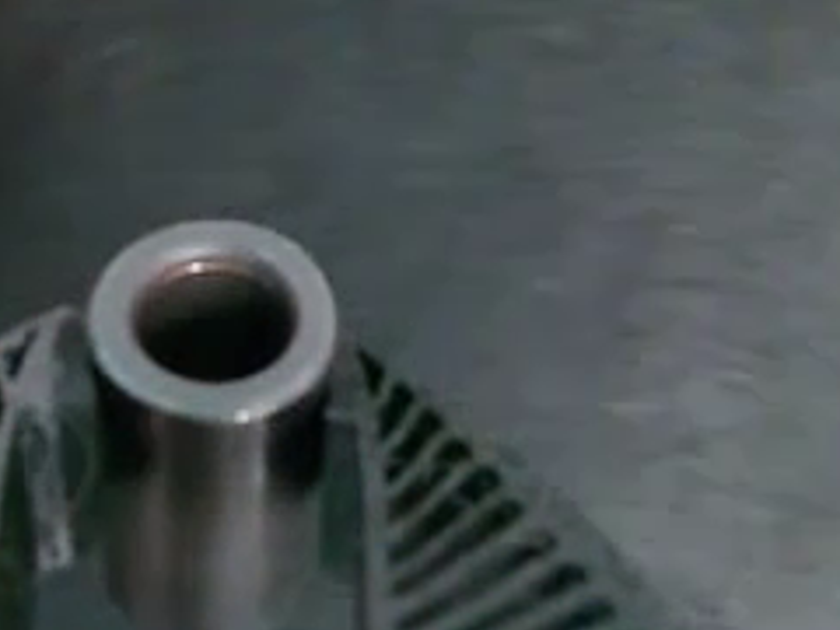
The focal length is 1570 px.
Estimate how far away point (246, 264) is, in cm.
12.9
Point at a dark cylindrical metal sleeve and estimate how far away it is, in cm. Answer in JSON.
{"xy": [215, 334], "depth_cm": 13.4}
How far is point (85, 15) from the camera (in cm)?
22.6
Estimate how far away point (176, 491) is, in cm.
12.4
